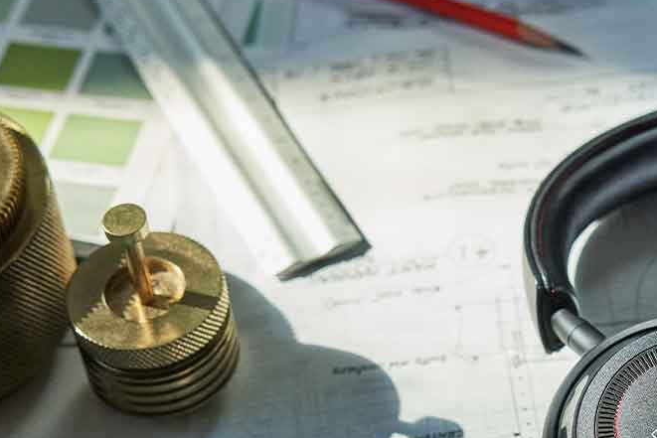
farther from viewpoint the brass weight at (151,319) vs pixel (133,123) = pixel (133,123)
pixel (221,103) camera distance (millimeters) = 735
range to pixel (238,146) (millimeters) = 723
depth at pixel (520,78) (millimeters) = 751
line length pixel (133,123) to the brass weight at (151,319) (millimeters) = 127
